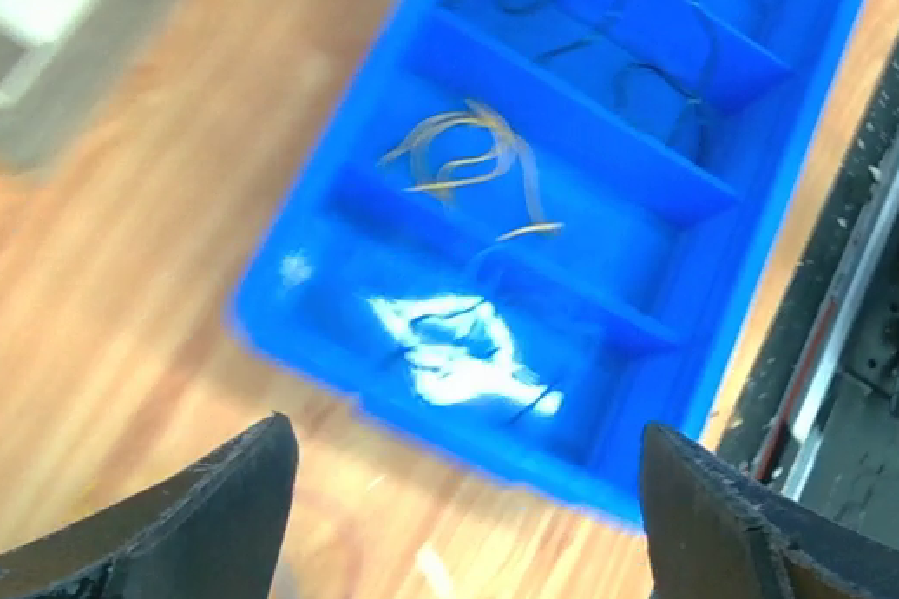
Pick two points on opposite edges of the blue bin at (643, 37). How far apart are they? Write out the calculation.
True size ≈ 20.0 cm
Edge pixels: (356, 76), (774, 233)
Size in pixels = √((774 - 356)² + (233 - 76)²) = 447 px
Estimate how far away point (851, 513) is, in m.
0.436
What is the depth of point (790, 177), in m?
0.354
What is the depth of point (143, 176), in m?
0.356
